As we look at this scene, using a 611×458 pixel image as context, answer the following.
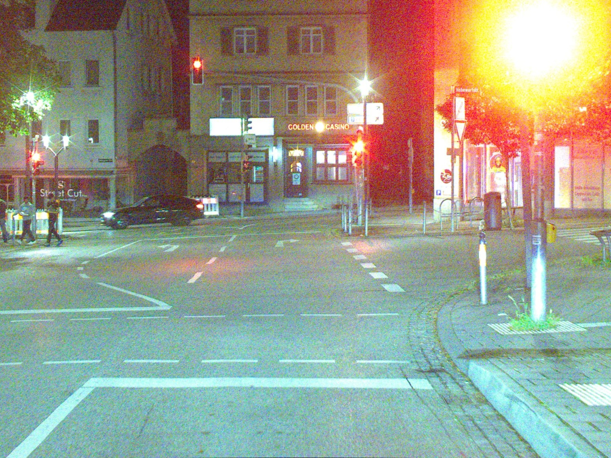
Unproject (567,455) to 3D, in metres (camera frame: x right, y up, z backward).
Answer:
(1.45, -1.25, -7.29)

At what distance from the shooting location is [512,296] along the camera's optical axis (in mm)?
17809

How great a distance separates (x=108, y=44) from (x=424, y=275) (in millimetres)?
47830

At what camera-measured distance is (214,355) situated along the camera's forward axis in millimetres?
12416

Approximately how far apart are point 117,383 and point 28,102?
31.8 metres

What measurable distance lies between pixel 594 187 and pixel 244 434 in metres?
38.4

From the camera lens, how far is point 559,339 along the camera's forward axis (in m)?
13.1

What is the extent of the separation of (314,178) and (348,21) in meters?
8.51

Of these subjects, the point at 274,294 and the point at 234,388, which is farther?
the point at 274,294

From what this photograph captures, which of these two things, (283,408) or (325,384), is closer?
(283,408)

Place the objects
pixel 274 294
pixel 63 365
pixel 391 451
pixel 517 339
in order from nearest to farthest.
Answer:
pixel 391 451 → pixel 63 365 → pixel 517 339 → pixel 274 294

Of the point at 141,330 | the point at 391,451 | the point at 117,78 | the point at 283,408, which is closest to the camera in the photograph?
the point at 391,451

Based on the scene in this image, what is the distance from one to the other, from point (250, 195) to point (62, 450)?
58619mm

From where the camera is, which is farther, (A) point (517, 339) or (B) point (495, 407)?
(A) point (517, 339)

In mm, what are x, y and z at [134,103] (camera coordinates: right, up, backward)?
(-9028, 6590, -68966)

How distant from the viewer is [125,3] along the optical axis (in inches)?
2708

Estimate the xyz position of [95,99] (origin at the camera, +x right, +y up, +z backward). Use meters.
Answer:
(-10.97, 6.74, -68.20)

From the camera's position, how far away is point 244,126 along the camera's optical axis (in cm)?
6908

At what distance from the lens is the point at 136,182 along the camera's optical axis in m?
69.9

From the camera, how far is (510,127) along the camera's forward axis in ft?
125

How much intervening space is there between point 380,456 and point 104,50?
203 feet

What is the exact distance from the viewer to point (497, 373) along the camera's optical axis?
406 inches

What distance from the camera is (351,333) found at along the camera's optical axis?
14.3 m
